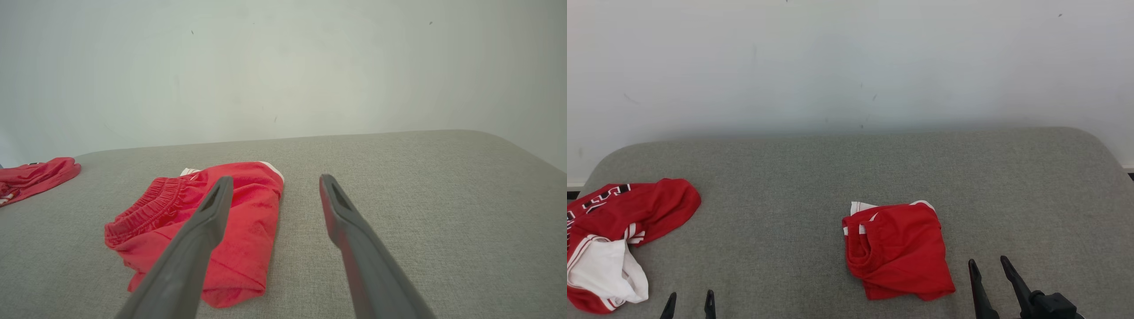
Question: How far from pixel (283, 142) is the shorts @ (252, 230) in centimetres?
Answer: 28.4

Question: What's the distance between pixel (247, 65) and pixel (347, 182) in centimetres?
Answer: 45.2

Question: Estimate the distance between the camera and the shorts @ (252, 230). (in centimetres)
Answer: 19.5

Question: how far away is pixel (295, 75) from the camera in this shot
(in centimetres)
Answer: 56.8

Question: Which one is more distant from the lens: pixel (247, 65) or pixel (216, 230)?
Answer: pixel (247, 65)

